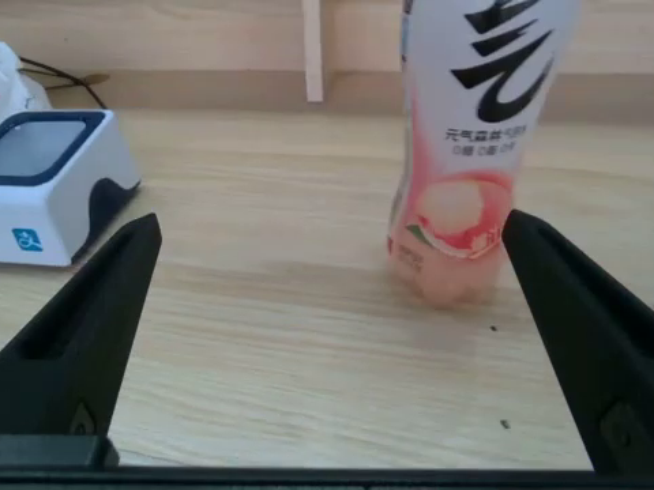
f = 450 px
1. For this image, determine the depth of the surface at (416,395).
21.9 cm
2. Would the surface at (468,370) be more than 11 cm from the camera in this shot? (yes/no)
Yes
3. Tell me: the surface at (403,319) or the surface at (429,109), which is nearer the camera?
The surface at (429,109)
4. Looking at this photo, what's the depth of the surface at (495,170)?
20.0 cm
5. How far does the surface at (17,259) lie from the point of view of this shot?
28.3 cm
